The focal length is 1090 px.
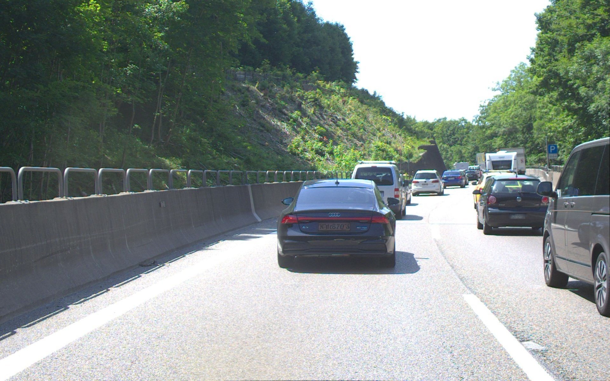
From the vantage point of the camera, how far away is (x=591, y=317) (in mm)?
11462

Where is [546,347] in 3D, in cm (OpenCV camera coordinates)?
(208, 137, 931)

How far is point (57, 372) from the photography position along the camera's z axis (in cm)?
806

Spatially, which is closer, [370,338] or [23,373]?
[23,373]

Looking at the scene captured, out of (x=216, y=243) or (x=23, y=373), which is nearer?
(x=23, y=373)

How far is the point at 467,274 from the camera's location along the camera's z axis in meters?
16.2

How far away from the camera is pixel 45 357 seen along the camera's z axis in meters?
8.73

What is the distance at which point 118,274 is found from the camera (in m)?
15.3

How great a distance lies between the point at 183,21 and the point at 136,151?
13.3 m

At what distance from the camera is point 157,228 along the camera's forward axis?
19.0 m

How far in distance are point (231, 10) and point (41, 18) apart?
3350 cm

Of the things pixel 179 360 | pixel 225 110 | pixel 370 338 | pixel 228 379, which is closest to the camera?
pixel 228 379

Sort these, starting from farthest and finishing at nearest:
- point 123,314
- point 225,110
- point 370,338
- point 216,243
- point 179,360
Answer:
point 225,110
point 216,243
point 123,314
point 370,338
point 179,360

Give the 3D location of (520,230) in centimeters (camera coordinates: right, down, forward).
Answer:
(556, 112, 2785)

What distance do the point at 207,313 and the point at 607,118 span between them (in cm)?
7083

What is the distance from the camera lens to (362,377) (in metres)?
7.96

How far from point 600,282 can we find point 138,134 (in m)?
59.3

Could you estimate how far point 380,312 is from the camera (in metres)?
11.7

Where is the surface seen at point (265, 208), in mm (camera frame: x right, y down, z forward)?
(-1121, 644, 32886)

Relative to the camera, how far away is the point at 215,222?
81.3 ft

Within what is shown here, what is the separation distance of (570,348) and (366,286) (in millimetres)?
5486

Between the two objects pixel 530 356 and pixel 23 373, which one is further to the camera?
pixel 530 356

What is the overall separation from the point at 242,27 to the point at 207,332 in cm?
7012
